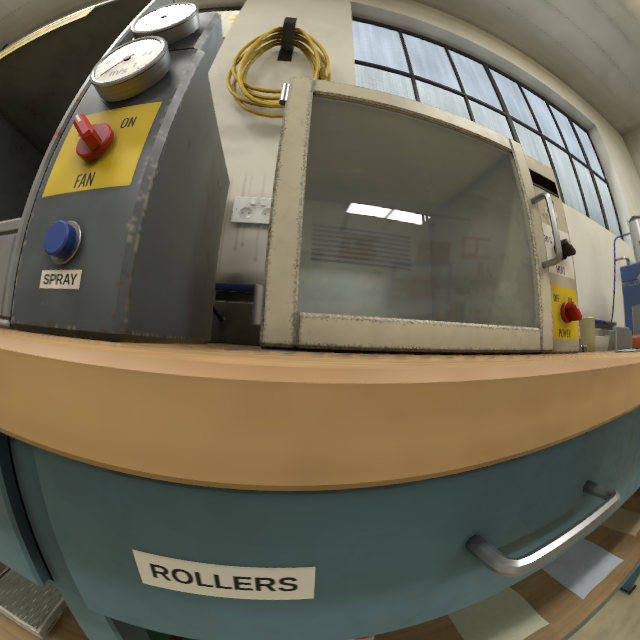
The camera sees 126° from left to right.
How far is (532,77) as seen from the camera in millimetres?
1226

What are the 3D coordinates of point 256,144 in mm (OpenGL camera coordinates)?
(-205, 567, -807)

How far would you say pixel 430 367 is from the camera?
9.7 cm

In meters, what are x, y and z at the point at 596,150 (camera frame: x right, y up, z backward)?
(2.524, 1.547, -1.450)

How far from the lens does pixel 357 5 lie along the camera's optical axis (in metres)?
1.016

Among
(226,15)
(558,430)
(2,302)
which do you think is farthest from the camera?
(226,15)

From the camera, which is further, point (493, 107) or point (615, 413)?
point (493, 107)

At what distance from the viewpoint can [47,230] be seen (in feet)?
0.501

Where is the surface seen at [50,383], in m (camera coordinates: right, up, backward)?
(-0.089, -0.021, -0.065)

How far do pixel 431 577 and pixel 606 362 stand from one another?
16.0cm

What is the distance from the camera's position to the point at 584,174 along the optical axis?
1352 millimetres

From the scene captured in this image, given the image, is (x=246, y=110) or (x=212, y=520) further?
(x=246, y=110)

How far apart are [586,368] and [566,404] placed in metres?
0.026

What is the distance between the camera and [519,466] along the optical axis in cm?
12.4

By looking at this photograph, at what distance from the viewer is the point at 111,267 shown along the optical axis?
162 millimetres

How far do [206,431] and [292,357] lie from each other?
78 millimetres

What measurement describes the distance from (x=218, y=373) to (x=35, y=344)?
74 millimetres

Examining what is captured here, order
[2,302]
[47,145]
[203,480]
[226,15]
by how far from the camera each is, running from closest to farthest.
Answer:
[203,480] < [2,302] < [47,145] < [226,15]

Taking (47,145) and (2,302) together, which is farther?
(47,145)

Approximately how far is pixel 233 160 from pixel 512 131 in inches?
62.40

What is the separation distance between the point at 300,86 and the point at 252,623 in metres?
0.532

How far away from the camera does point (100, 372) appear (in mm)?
69

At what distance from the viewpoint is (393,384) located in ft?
0.274
